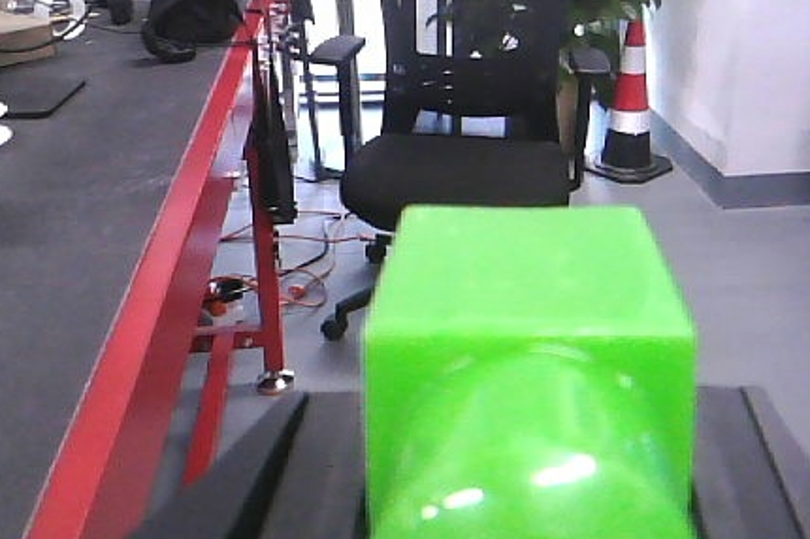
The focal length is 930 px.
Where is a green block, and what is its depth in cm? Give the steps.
Pixel: (532, 343)
Endpoints: (368, 442), (692, 442)
Size in pixels = 692 - 368 = 324 px
Actual size: about 3.2 cm
Depth = focal length * actual size / size in pixels = 930 * 3.2 / 324 = 9.2 cm
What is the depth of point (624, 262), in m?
0.103
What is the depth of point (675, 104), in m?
3.031
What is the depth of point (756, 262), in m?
2.485
